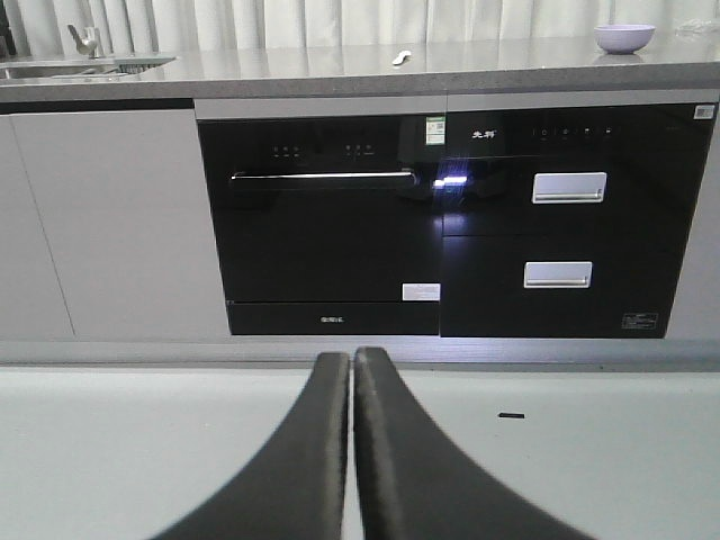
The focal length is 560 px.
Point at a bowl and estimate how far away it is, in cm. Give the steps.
Location: (615, 38)
Endpoints: (624, 25), (624, 53)
Size in pixels = 53 − 25 = 28 px
Actual size ≈ 6.2 cm
Distance from the camera = focal length × actual size ÷ size in pixels = 560 × 6.2 ÷ 28 = 124.0 cm
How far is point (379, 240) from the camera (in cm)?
140.9
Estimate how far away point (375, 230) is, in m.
1.397
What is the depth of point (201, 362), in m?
1.624
